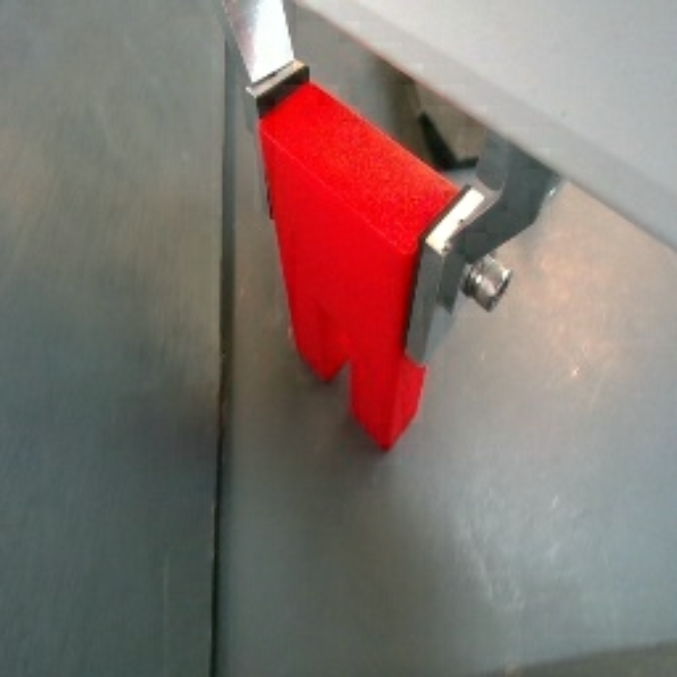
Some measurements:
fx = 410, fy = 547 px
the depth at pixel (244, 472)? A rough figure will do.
0.19 m

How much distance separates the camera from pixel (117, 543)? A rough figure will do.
0.14 m

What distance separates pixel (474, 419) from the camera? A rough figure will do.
0.19 m

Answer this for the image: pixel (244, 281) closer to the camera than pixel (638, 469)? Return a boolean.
false

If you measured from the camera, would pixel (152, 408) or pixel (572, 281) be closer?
pixel (152, 408)

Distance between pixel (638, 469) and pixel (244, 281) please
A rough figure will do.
0.21 m

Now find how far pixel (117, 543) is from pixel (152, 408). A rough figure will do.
0.04 m

